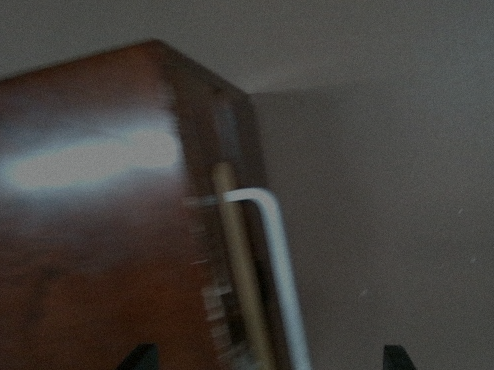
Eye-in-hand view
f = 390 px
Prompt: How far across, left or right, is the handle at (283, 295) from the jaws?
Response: 2 millimetres to the right

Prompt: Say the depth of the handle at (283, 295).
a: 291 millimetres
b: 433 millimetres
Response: a

